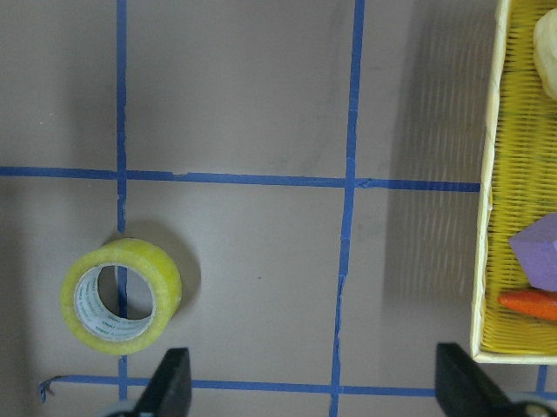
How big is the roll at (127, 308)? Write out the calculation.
Physical span ≈ 10.7 cm
Opposite edges: (97, 249), (147, 345)
Span in pixels = √((147 − 97)² + (345 − 249)²) = 108 px
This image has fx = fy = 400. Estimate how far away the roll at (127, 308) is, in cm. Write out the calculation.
Depth = focal length × physical span ÷ span in pixels = 400 × 10.7 ÷ 108 = 39.6 cm
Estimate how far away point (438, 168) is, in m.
0.428
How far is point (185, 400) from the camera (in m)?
0.139
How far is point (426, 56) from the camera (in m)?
0.413
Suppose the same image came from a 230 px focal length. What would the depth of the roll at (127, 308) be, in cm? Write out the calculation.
Depth = focal length × physical span ÷ span in pixels = 230 × 10.7 ÷ 108 = 22.8 cm
